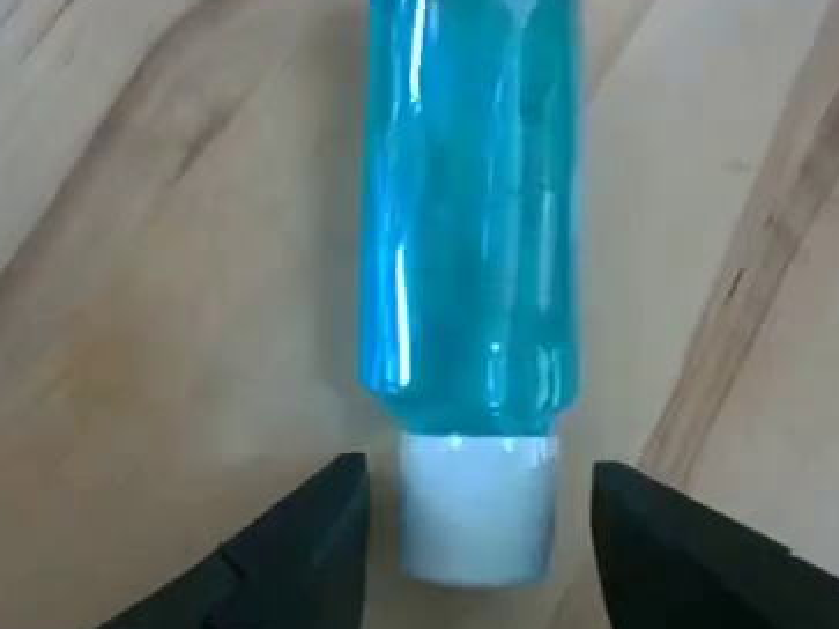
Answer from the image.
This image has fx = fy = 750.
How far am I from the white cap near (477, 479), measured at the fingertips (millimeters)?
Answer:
Approx. 12 millimeters.
